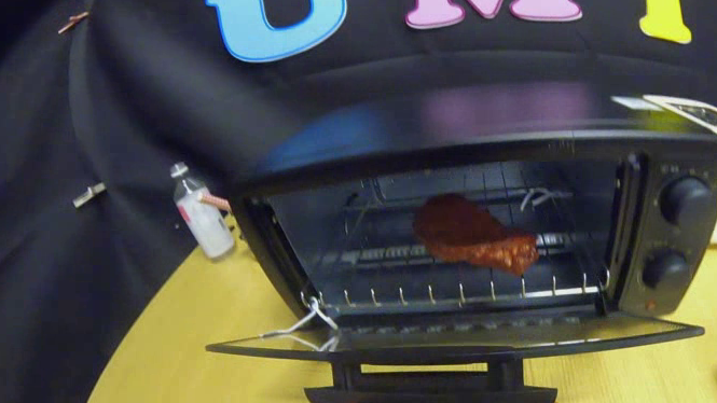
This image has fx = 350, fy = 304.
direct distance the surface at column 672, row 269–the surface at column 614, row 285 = 48 mm.
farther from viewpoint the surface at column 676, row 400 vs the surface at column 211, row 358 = The surface at column 211, row 358.
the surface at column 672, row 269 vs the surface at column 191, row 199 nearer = The surface at column 672, row 269.
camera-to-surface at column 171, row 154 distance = 771 mm.
